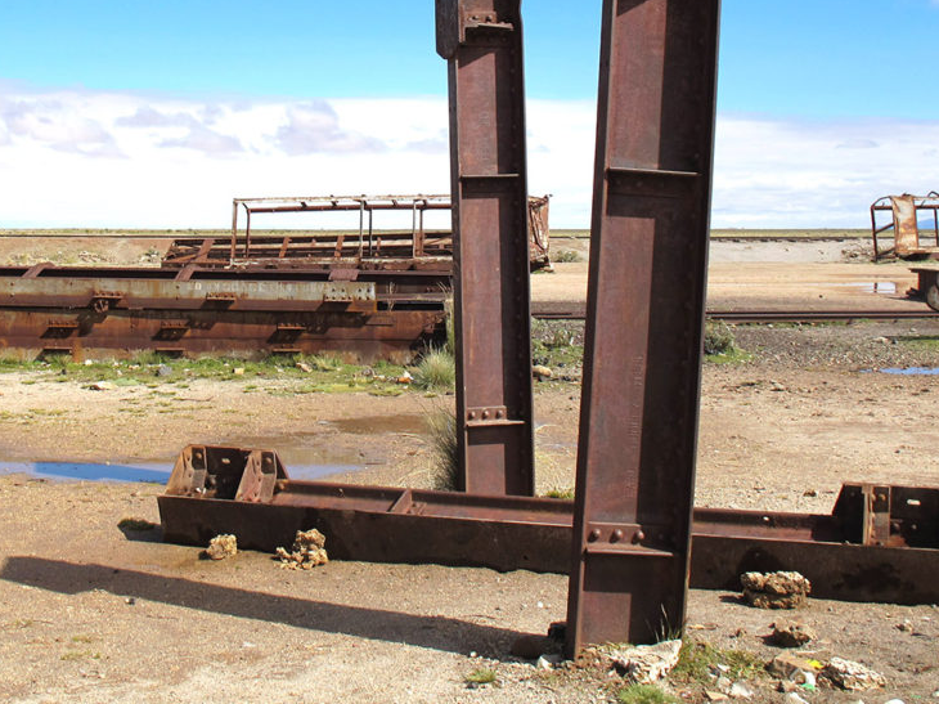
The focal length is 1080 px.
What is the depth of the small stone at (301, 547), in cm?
606.2
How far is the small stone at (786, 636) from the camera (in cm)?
451.6
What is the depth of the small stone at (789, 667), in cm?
419.5
